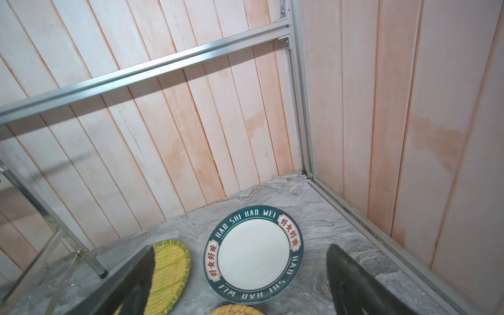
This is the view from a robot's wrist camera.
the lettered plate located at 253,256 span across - 203 mm.
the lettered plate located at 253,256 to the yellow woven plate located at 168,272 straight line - 187 mm.
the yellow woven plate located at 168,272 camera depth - 381 mm.
